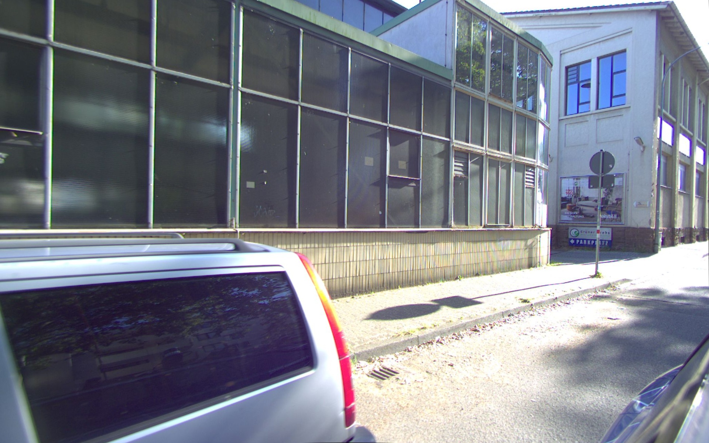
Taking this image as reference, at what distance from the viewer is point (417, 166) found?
9.15 m

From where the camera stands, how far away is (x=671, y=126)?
19.6m

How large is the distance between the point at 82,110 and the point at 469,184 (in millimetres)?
7325

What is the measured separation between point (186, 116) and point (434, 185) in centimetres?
555

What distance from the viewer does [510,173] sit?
9854mm

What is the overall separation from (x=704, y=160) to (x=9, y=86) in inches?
1398

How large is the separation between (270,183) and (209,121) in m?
1.18

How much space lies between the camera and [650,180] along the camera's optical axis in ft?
57.1

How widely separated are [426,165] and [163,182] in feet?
19.8

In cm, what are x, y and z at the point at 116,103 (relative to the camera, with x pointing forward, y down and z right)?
(430, -128, -273)

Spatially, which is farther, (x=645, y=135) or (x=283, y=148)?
(x=645, y=135)

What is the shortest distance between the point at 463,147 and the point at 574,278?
4.09m

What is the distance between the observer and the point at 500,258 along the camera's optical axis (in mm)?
9387

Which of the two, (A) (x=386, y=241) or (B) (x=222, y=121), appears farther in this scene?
(A) (x=386, y=241)

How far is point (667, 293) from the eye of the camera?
309 inches

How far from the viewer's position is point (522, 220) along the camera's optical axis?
35.4 feet

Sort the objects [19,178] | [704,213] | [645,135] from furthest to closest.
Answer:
1. [704,213]
2. [645,135]
3. [19,178]

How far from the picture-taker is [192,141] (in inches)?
190

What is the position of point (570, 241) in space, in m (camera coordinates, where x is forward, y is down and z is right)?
(20.20, 1.27, 12.16)

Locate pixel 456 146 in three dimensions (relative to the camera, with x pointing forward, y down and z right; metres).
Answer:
(8.36, -1.55, 2.45)

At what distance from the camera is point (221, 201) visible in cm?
504

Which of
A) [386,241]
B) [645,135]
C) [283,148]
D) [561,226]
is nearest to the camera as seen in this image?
[283,148]
